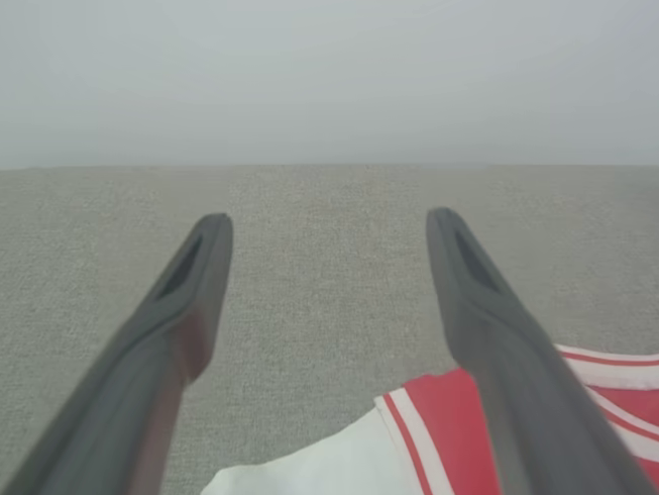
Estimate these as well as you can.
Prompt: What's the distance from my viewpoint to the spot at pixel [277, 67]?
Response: 587 mm

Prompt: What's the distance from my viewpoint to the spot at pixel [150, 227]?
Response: 388 mm

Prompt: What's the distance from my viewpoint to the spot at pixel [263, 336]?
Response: 300 mm

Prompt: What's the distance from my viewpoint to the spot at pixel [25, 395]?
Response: 272 mm

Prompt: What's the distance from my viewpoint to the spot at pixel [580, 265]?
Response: 351 mm

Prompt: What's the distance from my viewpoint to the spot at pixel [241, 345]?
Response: 295 mm

